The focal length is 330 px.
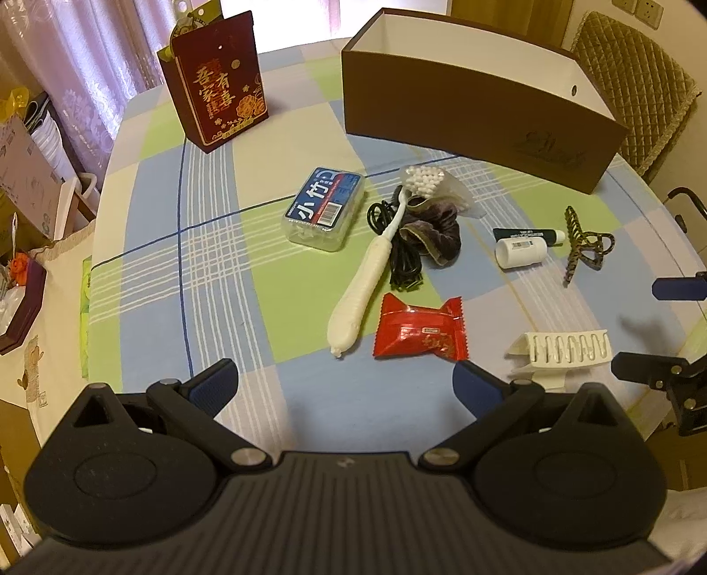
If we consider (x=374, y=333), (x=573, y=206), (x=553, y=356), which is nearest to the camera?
(x=553, y=356)

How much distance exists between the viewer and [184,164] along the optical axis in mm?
377

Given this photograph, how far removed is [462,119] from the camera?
0.323m

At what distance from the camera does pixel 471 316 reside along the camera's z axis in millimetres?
266

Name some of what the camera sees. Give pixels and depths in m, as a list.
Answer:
- checked tabletop (212, 274): 0.295 m
- brown box (477, 120): 0.317 m
- red candy wrapper (420, 330): 0.234 m

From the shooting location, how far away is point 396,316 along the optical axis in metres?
0.244

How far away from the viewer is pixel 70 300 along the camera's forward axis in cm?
56.3

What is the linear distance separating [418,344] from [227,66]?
36.2 centimetres

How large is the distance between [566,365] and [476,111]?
273mm

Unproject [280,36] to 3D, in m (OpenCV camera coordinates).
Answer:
(-0.302, -1.128, 1.174)

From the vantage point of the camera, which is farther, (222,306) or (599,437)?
(222,306)

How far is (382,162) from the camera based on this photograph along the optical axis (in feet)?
1.194

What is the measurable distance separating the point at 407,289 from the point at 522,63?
465 mm

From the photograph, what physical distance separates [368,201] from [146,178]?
299 millimetres

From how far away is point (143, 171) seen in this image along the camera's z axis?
37.7 cm

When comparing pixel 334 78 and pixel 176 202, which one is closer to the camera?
pixel 176 202

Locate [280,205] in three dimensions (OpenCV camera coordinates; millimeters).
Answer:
(-69, -81, 334)

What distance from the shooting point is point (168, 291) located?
287 mm
